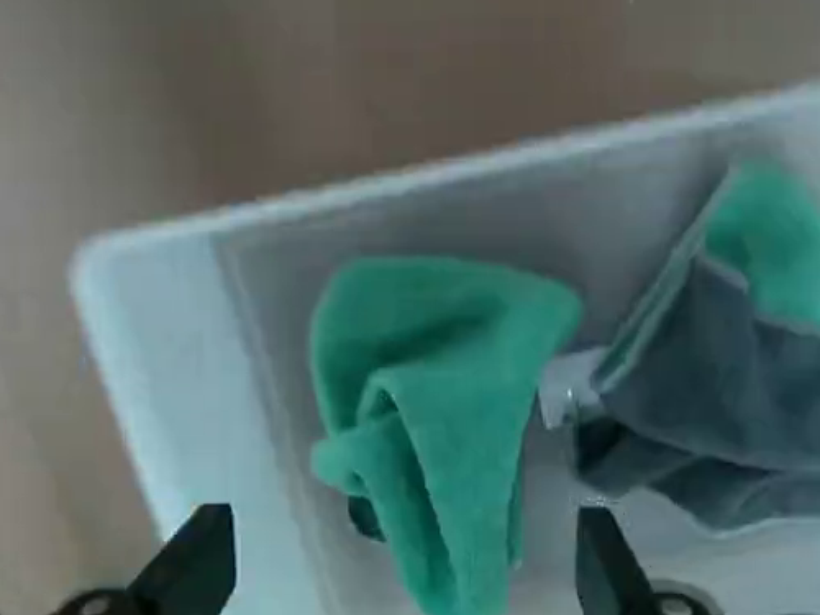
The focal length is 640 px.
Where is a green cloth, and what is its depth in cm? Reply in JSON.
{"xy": [440, 420], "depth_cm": 24.8}
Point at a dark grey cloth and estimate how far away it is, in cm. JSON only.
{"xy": [753, 402], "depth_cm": 26.1}
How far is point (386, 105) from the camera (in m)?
0.265
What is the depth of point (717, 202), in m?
0.271
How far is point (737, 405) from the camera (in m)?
0.263
